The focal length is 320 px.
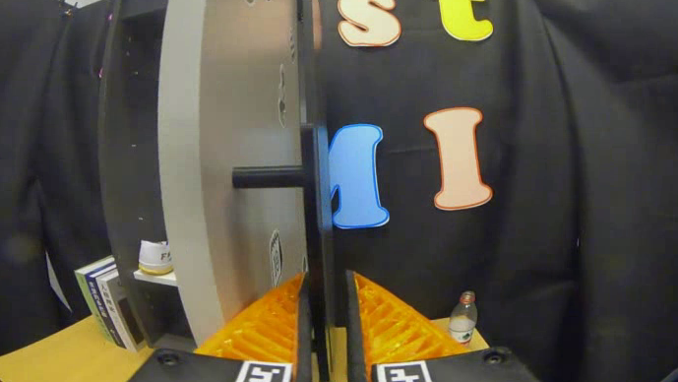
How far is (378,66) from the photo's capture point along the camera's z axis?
1.489 feet

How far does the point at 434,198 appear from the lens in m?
0.480

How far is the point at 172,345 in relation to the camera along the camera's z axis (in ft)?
0.877

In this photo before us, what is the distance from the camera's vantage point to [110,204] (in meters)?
0.229

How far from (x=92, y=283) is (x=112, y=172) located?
0.559 feet

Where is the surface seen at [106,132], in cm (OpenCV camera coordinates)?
(-20.3, -5.1, 22.4)

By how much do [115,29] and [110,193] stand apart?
174mm

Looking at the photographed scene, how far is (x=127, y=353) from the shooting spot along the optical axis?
12.33 inches

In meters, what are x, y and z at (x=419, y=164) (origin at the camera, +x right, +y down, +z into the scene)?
(0.121, -0.043, 0.473)

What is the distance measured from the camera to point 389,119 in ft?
1.528

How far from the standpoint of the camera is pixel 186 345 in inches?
10.70

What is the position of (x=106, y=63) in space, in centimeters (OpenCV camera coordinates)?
(-21.0, -12.1, 21.1)

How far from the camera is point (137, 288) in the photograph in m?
0.252

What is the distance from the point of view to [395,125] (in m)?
0.467
